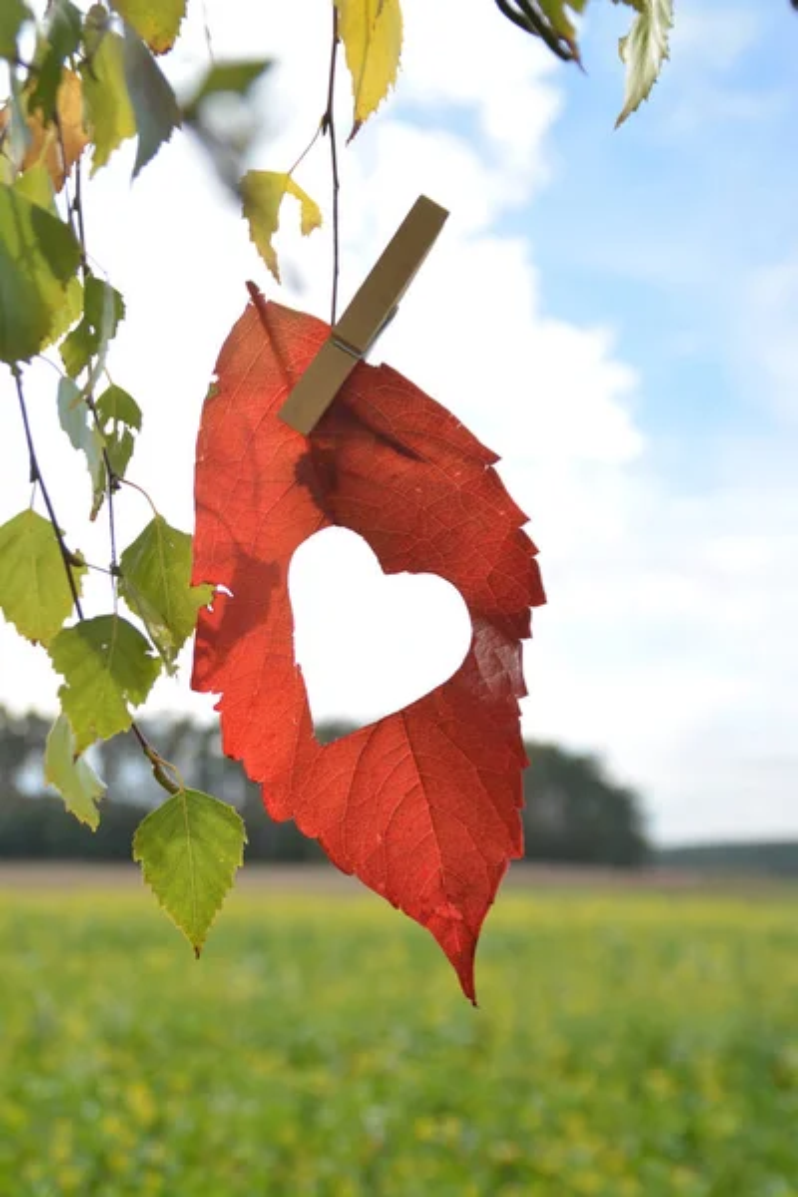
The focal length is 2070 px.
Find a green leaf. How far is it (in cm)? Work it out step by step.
Pixel: (190, 858)
Opposite edges: (192, 791), (196, 954)
Apparent span = sqrt((196 - 192)^2 + (954 - 791)^2) = 163 px
Physical span: about 4.4 cm
Distance = focal length * physical span / apparent span = 2070 * 4.4 / 163 = 55.9 cm
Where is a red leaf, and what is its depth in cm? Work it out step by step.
Pixel: (413, 519)
Opposite edges: (270, 304), (473, 998)
Apparent span = sqrt((473 - 270)^2 + (998 - 304)^2) = 723 px
Physical span: about 18.6 cm
Distance = focal length * physical span / apparent span = 2070 * 18.6 / 723 = 53.3 cm
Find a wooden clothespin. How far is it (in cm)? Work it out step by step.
Pixel: (364, 316)
Opposite edges: (292, 427), (437, 204)
Apparent span = sqrt((437 - 292)^2 + (427 - 204)^2) = 266 px
Physical span: about 6.8 cm
Distance = focal length * physical span / apparent span = 2070 * 6.8 / 266 = 52.9 cm
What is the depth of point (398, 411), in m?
0.533
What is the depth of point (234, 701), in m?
0.534
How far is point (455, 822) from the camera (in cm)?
52.8
